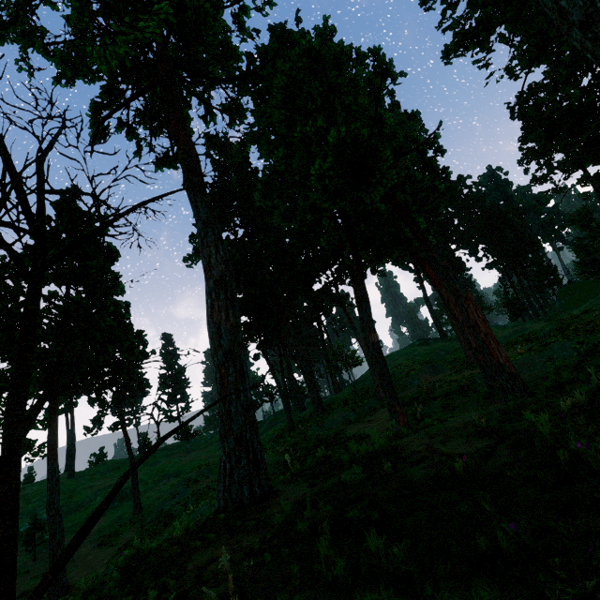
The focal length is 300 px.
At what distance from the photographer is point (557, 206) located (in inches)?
2913

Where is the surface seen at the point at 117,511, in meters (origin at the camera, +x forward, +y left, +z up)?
(34.16, 20.76, -24.07)

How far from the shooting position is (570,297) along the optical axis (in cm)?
3409

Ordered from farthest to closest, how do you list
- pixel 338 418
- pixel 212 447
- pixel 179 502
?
pixel 212 447
pixel 179 502
pixel 338 418

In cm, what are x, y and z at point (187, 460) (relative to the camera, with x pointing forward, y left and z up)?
(4531, 1692, -2428)

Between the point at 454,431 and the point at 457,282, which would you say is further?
the point at 457,282

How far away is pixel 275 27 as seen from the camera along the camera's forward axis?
18.0 meters

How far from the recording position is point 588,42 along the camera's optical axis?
6668 millimetres

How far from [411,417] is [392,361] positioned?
110ft

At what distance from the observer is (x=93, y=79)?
64.2ft

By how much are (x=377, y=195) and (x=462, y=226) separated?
67.9 metres

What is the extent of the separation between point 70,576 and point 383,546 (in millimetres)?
29920

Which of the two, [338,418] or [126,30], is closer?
[126,30]

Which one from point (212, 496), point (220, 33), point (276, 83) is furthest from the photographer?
point (220, 33)

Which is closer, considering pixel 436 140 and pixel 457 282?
pixel 457 282

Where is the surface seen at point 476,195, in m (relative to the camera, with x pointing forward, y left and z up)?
(68.75, -40.50, 23.96)

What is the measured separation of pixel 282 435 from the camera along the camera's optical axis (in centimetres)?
3167

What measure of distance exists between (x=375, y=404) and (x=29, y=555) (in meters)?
34.5

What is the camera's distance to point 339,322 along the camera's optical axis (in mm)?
76812

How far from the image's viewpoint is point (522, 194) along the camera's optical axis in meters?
76.1

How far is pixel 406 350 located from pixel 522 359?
2930 centimetres

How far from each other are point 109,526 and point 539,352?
1604 inches

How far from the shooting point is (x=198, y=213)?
11172 mm
